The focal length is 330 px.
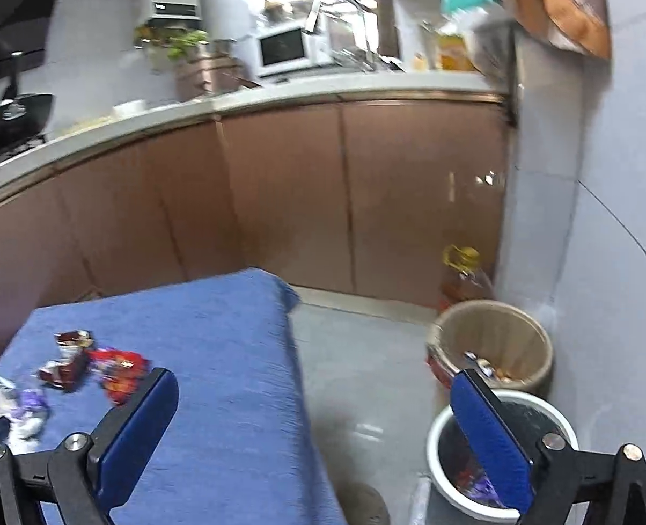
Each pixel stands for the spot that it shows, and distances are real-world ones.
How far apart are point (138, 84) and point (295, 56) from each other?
743 millimetres

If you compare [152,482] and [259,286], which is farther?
[259,286]

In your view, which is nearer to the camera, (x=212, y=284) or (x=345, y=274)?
(x=212, y=284)

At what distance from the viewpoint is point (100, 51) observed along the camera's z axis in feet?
3.155

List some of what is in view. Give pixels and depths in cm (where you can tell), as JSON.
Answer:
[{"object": "black bag", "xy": [527, 421]}, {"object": "brown cabinet doors", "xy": [320, 204], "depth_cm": 102.7}, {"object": "clear liner", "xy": [491, 340]}, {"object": "yellow-capped oil jug", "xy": [464, 274], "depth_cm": 82.8}, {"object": "blue cloth-covered table", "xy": [224, 387], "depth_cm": 35.0}]

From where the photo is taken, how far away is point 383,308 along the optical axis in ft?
3.687

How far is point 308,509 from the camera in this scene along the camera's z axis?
0.734 feet

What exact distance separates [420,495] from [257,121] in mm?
1115

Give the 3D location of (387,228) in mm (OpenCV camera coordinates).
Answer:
(191, -102, 971)

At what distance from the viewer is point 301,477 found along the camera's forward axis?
247 mm

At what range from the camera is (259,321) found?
455 mm

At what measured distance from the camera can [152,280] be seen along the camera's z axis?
0.878 metres

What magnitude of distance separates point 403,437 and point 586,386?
18.69 inches

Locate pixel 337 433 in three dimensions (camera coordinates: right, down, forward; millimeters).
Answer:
(40, 433, 762)

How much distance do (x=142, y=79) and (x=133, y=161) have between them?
32.29 inches

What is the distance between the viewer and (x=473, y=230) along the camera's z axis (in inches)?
33.74

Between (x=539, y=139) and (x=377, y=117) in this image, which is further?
(x=377, y=117)

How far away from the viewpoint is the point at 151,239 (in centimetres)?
85.9
